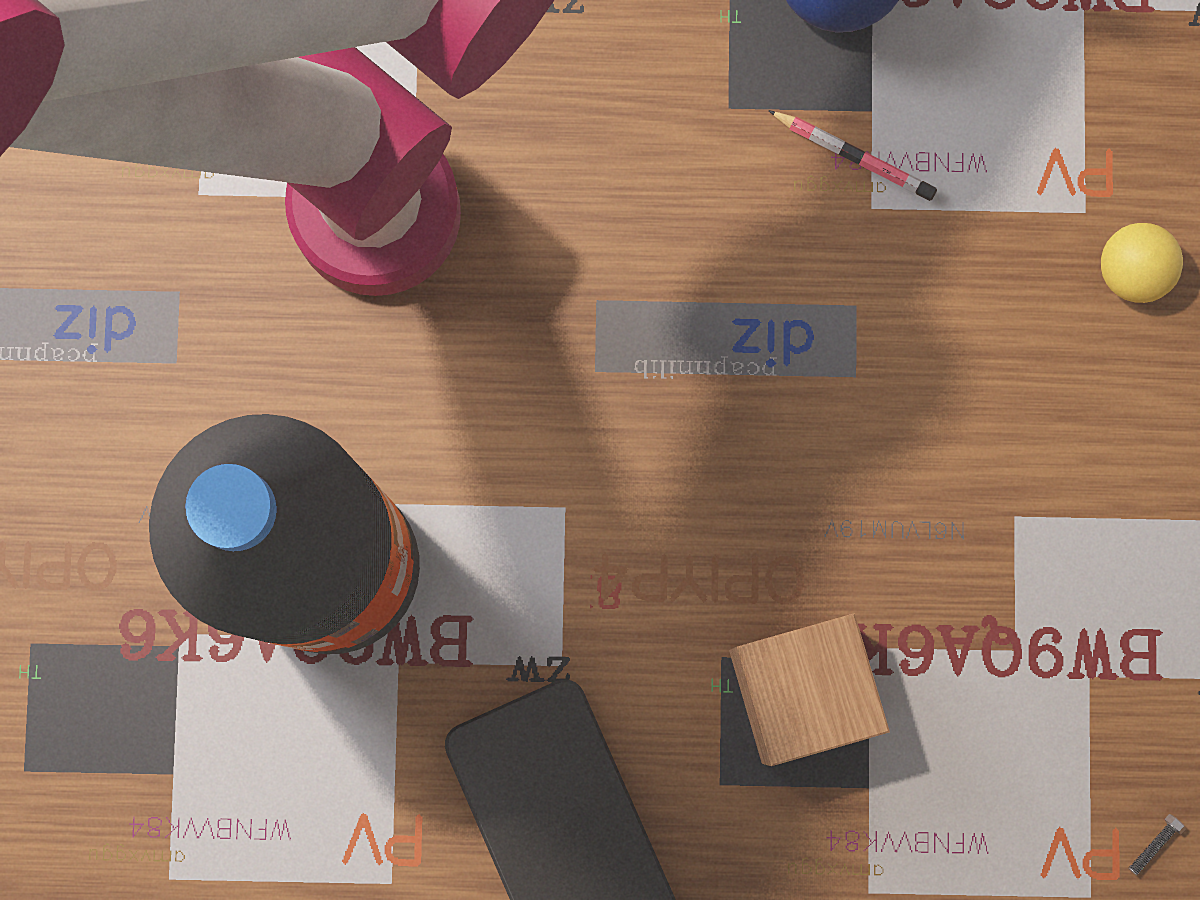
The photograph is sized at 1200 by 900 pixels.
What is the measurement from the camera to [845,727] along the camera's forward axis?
3.303ft

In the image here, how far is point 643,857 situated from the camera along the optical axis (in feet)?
3.438

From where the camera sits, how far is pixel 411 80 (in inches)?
43.44

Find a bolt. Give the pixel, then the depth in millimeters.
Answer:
[1157, 843], 1052 millimeters

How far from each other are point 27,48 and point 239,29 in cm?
9.5

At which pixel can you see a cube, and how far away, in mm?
(809, 690), 1009 mm

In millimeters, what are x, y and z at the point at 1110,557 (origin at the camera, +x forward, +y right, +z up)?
(1075, 255, -54)

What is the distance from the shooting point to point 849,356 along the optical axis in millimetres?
1087

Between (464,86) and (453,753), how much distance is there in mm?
428

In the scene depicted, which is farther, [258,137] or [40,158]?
[40,158]

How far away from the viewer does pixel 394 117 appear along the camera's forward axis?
0.912 m

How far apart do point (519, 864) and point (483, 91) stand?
0.390 m

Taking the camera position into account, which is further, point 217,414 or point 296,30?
point 217,414

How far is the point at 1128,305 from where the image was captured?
109.1 centimetres

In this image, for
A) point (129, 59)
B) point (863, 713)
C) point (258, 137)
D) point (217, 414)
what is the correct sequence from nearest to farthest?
1. point (129, 59)
2. point (258, 137)
3. point (863, 713)
4. point (217, 414)

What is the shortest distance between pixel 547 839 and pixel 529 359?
0.784 feet

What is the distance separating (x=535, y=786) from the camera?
105.2cm

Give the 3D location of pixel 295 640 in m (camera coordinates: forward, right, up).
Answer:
(0.887, -0.126, -0.079)

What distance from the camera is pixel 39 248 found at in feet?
3.582
